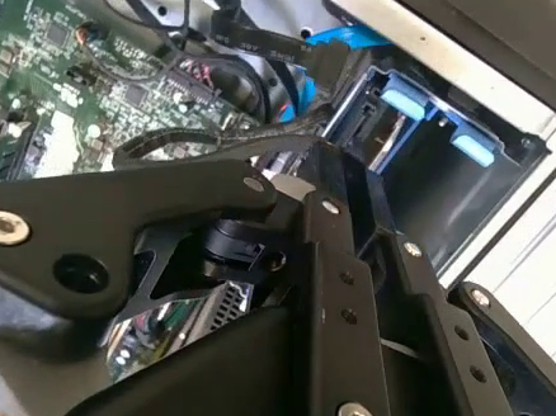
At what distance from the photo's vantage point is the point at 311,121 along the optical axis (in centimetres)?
20.6

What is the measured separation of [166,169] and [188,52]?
0.750 feet

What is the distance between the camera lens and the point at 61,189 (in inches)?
3.33

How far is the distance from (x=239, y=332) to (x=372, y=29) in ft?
0.371

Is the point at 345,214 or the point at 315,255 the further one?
the point at 345,214

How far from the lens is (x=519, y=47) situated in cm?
14.8

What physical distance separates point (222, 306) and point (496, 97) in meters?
0.191

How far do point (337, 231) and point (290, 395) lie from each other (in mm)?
45

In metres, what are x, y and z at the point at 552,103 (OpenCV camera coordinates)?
(0.089, -0.034, 0.154)

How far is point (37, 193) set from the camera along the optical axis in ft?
0.267

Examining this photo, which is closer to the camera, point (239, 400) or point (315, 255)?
point (239, 400)

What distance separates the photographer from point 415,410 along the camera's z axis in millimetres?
80

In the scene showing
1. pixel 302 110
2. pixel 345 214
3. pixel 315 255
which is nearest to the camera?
pixel 315 255

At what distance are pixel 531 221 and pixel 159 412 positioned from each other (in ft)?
1.124

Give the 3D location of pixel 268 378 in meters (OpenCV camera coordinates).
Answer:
(-0.001, 0.025, 0.076)

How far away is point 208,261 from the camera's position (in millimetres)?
107

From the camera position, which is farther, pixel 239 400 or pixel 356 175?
pixel 356 175

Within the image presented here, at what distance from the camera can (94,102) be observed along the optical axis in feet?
1.126

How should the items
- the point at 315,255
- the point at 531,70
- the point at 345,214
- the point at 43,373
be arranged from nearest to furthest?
the point at 43,373 < the point at 315,255 < the point at 345,214 < the point at 531,70

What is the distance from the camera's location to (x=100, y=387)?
2.78 inches

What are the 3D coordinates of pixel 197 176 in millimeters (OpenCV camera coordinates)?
(-16, -6, 105)

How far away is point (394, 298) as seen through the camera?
0.109m
